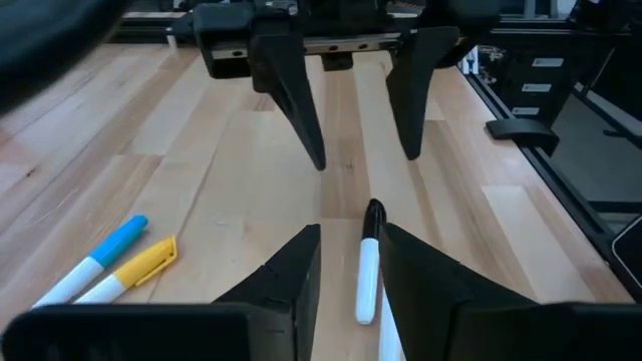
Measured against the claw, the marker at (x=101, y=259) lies left.
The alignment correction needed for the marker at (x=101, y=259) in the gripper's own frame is 14.1cm to the left and 5.2cm down.
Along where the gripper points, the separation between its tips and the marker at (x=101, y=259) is 6.7cm.
